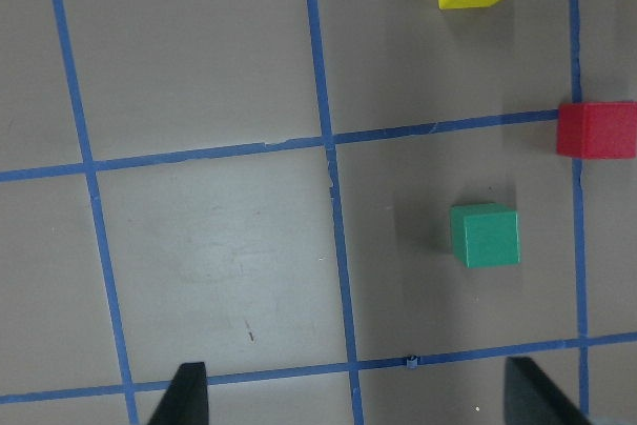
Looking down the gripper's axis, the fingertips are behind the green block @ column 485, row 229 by 28cm.
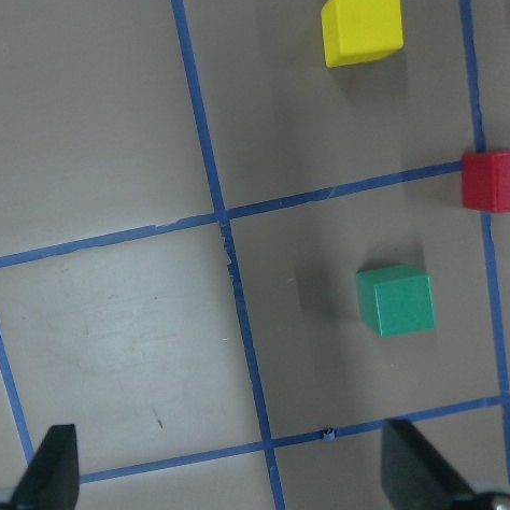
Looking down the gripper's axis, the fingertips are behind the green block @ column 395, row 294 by 27cm.
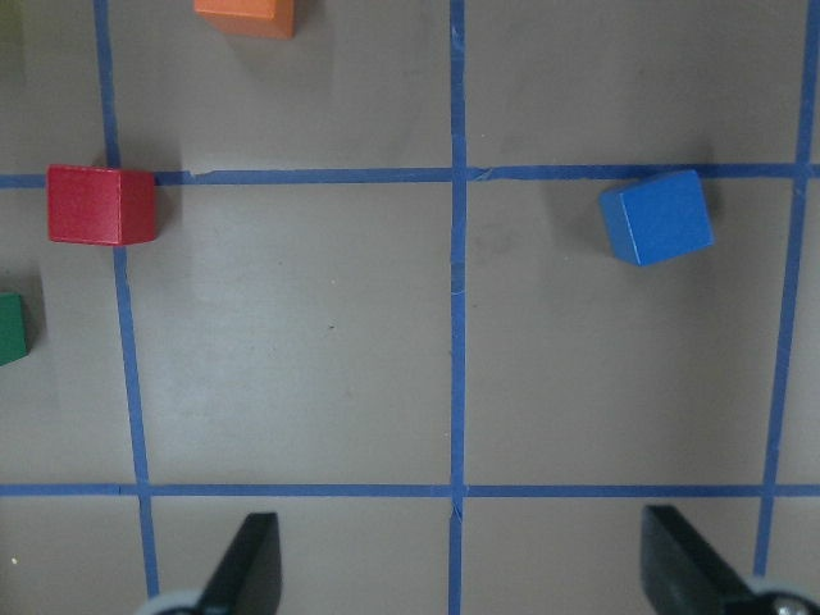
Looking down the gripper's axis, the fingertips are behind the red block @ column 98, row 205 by 23cm.
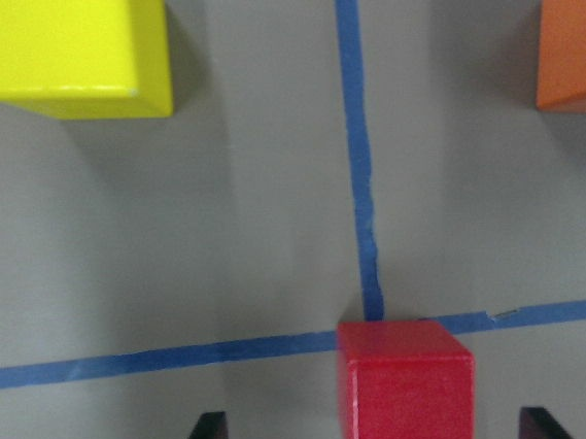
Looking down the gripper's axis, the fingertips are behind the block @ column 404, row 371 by 2cm.
